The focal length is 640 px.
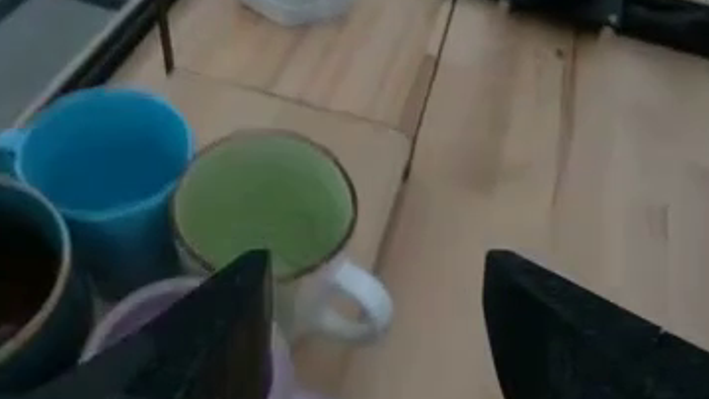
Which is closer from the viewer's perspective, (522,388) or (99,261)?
(522,388)

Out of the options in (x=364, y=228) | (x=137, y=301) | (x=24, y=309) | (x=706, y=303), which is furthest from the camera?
(x=706, y=303)

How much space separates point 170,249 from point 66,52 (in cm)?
177.1

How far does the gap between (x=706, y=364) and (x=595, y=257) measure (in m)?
0.451

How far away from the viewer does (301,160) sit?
329 millimetres

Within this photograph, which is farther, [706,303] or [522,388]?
[706,303]

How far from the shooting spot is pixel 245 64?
0.581 m

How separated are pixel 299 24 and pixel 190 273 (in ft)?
1.265

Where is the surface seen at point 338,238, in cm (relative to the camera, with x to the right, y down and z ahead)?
(-0.8, 1.8, 29.8)

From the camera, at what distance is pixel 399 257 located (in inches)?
18.64

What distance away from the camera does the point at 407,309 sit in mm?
449

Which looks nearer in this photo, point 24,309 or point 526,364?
point 526,364

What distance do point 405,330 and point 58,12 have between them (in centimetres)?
193.6

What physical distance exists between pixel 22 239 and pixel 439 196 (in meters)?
0.315

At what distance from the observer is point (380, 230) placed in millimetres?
431

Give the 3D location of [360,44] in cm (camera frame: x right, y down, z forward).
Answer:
(0.5, -15.1, 61.9)

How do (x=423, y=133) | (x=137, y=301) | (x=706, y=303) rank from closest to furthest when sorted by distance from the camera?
(x=137, y=301)
(x=706, y=303)
(x=423, y=133)

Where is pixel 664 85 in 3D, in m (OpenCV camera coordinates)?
(0.305, -0.112, 0.635)

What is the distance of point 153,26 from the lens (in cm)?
58.5

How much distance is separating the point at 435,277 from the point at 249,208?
0.603 ft

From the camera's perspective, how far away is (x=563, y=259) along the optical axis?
49.1cm

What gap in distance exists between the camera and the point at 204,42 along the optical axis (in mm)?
594

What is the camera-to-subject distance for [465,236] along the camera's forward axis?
49.4 cm
